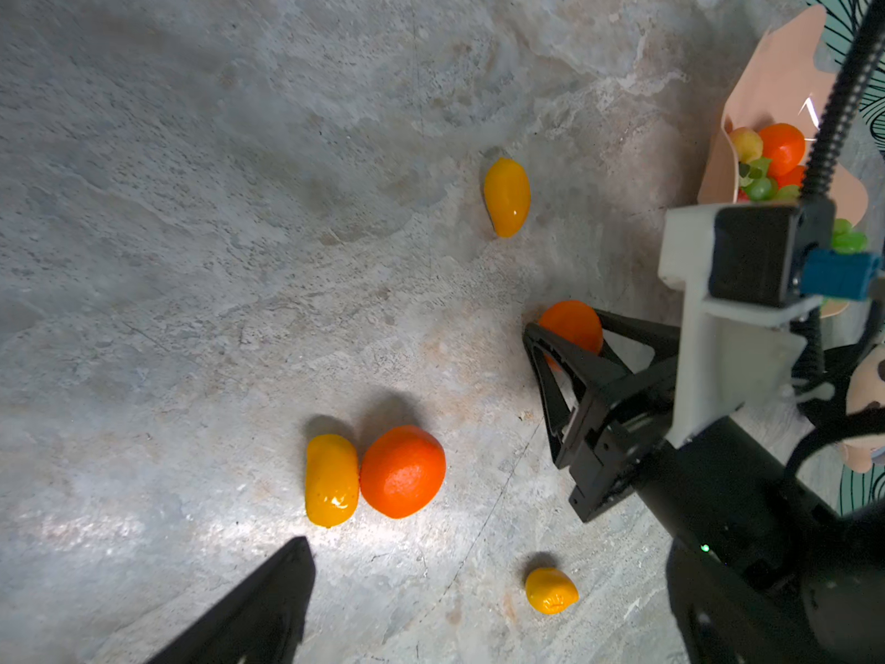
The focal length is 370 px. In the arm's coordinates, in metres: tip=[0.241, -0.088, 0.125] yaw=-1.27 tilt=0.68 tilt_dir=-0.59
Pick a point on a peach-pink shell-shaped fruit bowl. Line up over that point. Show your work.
Peach-pink shell-shaped fruit bowl: at (781, 91)
Where the gripper would land: (384, 442)
Error right in the image ≈ 0.351 m
Error up in the image ≈ 0.239 m
Image right, in the arm's axes = (cos(yaw), sin(yaw)) = (cos(-1.27), sin(-1.27)) = (0.296, -0.955)
Image up, in the arm's axes = (-sin(yaw), cos(yaw)) = (0.955, 0.296)
Move = error right × image right + error up × image up = 0.351 × (0.296, -0.955) + 0.239 × (0.955, 0.296) = (0.332, -0.264) m
Goal = tip + move = (0.241, -0.088) + (0.332, -0.264) = (0.573, -0.352) m
Length of the move = √(0.332² + (-0.264)²) = 0.424 m
Lined up to begin with (within 0.02 m)? 0.424 ≥ 0.02, so no
